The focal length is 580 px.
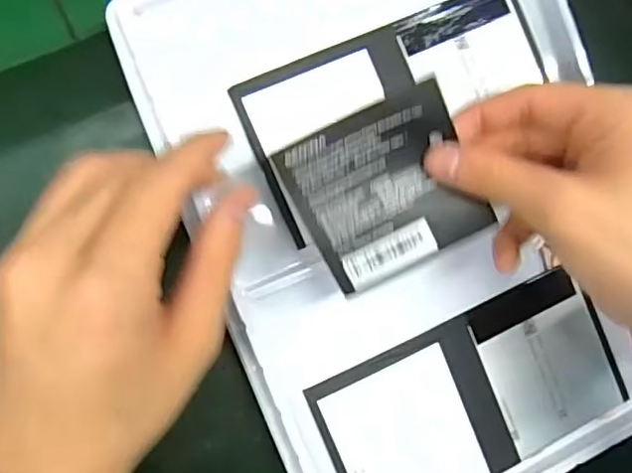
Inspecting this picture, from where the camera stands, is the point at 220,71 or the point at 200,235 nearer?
the point at 200,235

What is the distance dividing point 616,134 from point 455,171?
64mm

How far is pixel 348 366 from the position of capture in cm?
31.5

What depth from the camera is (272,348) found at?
298mm

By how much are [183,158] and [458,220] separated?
0.129 meters

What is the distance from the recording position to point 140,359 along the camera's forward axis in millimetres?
199

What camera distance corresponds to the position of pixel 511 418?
328 millimetres

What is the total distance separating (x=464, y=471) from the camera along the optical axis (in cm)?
36.9

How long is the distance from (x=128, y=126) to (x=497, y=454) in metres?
0.271

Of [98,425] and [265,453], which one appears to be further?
[265,453]

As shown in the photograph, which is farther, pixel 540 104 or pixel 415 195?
pixel 415 195

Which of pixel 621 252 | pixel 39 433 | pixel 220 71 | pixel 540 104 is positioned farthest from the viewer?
pixel 220 71

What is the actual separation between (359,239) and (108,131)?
0.152m

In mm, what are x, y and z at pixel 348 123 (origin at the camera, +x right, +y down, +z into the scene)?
(14, -50, 257)

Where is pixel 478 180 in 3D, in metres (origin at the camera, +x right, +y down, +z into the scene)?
(0.070, -0.024, 0.250)

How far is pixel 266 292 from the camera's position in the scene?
29.7cm

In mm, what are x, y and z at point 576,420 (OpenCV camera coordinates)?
(150, 106, 336)

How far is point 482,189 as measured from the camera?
24.9cm

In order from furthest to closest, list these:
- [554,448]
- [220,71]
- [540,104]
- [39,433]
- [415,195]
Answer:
[554,448] > [220,71] > [415,195] > [540,104] > [39,433]

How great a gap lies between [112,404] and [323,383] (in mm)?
134

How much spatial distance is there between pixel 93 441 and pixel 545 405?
0.247 meters

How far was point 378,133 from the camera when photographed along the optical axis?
25.9 cm

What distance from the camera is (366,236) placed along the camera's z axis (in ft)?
0.883
